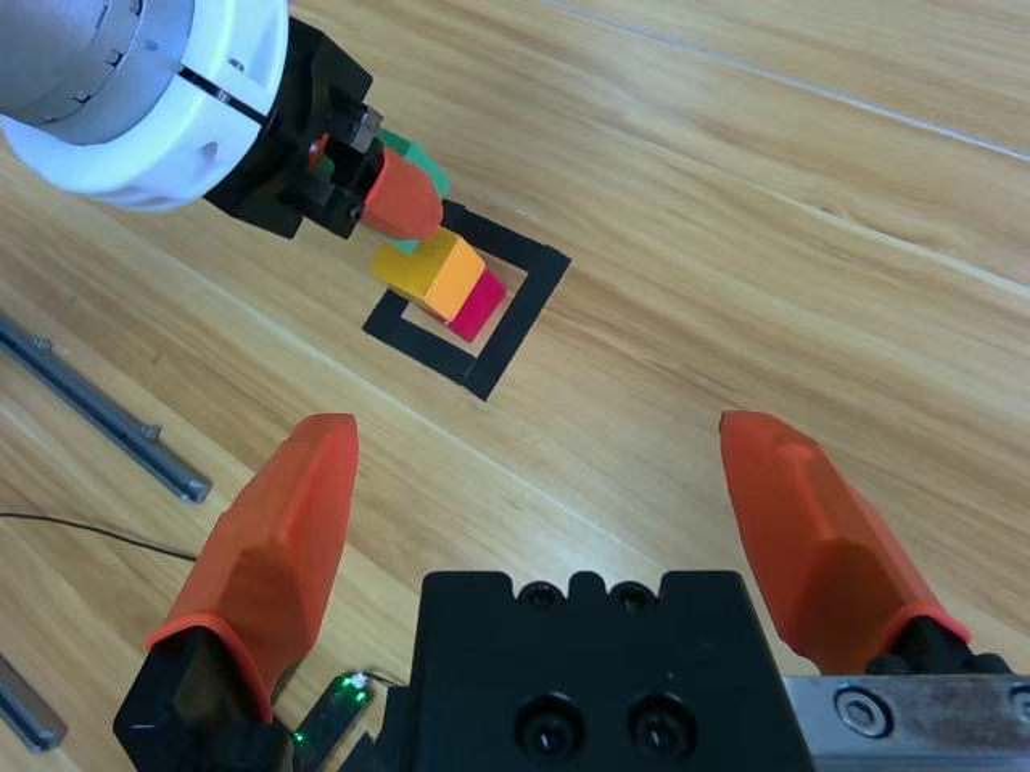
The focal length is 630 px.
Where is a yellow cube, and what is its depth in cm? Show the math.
Position in the image: (438, 277)
Endpoints: (408, 298), (448, 232)
Size in pixels = sqrt((448 - 408)**2 + (298 - 232)**2) = 77 px
Real size ~ 3.9 cm
Distance from the camera = focal length * real size / size in pixels = 630 * 3.9 / 77 = 31.9 cm
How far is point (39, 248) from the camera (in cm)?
51.2
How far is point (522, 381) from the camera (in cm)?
38.0
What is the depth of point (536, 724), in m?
0.07
